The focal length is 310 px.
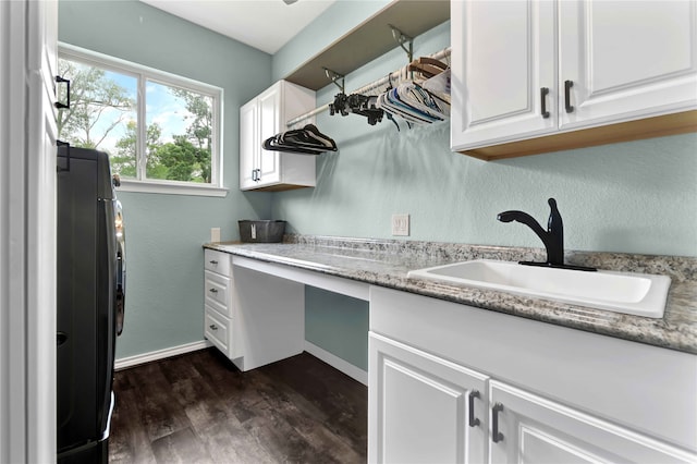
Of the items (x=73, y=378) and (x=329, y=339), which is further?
(x=329, y=339)

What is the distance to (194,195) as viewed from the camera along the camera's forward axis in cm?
255

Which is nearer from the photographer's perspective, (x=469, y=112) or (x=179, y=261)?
(x=469, y=112)

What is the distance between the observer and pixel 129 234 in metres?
2.26

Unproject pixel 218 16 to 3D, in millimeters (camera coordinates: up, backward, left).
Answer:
(1674, -2400, 1013)

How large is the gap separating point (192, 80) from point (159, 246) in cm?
138

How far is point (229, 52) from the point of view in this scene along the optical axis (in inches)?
106

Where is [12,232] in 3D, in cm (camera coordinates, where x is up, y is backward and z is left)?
(0, -40, 44)

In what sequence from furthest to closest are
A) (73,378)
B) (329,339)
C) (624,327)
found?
(329,339)
(73,378)
(624,327)

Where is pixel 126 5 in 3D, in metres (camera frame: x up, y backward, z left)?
(1.64, -2.23, 1.61)

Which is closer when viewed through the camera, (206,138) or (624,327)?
(624,327)

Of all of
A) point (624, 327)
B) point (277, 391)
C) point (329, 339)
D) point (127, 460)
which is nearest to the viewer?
point (624, 327)

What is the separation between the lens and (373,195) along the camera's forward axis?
197 centimetres

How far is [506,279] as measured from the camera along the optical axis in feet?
3.95

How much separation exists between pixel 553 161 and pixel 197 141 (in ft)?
8.56

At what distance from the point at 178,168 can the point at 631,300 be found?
287cm

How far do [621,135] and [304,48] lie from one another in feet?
7.44

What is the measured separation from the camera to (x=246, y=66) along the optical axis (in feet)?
9.14

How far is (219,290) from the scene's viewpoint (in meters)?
2.31

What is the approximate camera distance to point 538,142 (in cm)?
111

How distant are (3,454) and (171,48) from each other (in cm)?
284

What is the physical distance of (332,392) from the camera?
1.89 m

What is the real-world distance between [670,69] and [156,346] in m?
3.09
